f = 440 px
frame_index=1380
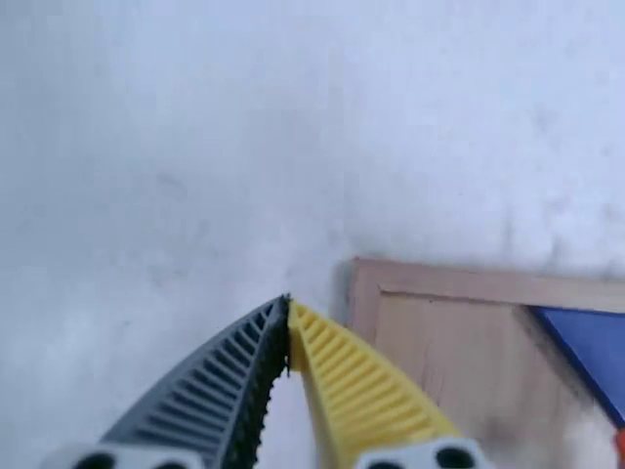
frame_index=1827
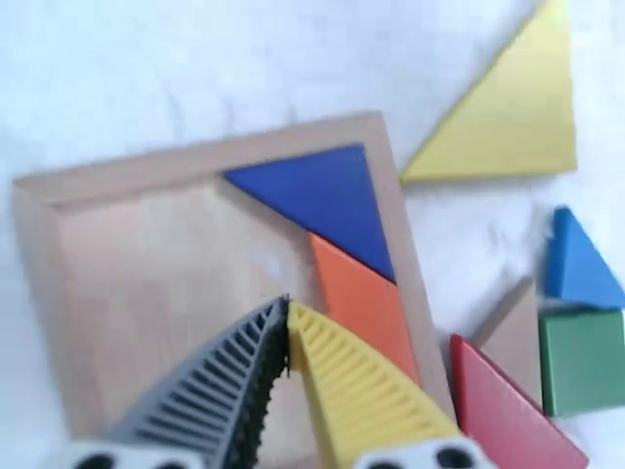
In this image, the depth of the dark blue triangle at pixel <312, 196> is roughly 13.5 centimeters.
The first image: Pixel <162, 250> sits 14.0 centimeters from the camera.
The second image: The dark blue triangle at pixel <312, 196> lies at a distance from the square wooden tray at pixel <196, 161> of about 3.6 centimeters.
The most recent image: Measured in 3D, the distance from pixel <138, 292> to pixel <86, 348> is 2.2 centimeters.
